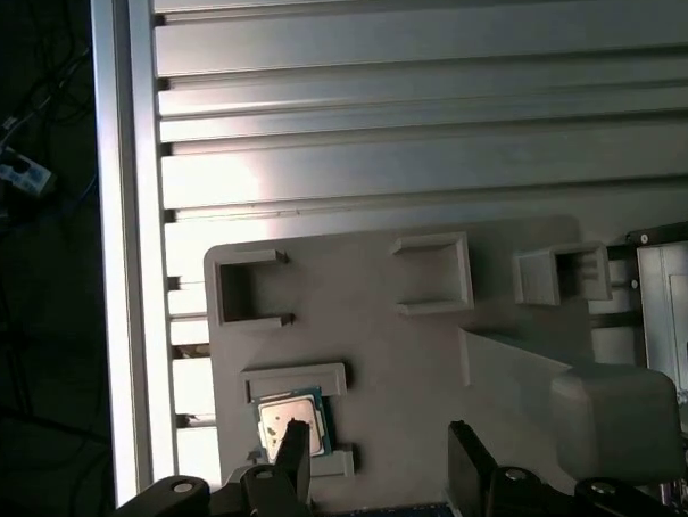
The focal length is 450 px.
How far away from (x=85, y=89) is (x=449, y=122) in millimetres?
1155

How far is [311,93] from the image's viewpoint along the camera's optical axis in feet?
0.880

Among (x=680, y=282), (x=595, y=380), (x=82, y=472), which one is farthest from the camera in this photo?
(x=82, y=472)

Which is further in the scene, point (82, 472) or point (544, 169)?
point (82, 472)

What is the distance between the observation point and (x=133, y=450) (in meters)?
0.255

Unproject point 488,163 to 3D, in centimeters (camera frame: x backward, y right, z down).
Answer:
(-26.5, 8.5, -5.6)

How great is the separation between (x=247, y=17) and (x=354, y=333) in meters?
0.198

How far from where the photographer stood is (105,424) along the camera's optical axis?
107.2cm

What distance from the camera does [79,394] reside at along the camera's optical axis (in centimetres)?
107.5

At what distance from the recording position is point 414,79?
26.9cm

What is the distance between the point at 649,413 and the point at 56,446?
1297 millimetres

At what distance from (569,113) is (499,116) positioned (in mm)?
42

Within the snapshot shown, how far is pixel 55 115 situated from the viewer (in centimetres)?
111.4

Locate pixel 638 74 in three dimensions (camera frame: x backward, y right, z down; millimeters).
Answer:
(-268, 178, -111)

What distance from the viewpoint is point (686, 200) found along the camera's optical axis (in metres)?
0.263

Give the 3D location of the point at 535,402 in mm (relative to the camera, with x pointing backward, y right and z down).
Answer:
(-157, 68, 51)

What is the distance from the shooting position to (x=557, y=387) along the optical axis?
0.414ft

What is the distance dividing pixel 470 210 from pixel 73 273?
1.105 meters

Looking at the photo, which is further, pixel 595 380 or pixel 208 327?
pixel 208 327

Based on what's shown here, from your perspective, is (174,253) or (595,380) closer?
(595,380)

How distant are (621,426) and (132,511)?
0.383 ft

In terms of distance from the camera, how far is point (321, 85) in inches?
10.57

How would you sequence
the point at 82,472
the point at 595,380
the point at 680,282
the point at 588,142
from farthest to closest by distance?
1. the point at 82,472
2. the point at 588,142
3. the point at 680,282
4. the point at 595,380
